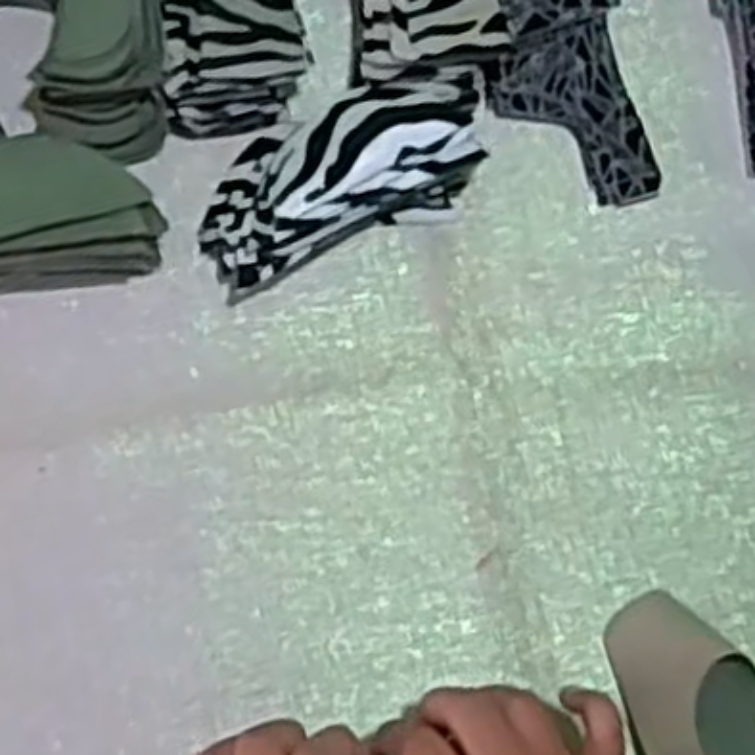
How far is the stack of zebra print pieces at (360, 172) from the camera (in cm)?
63.2
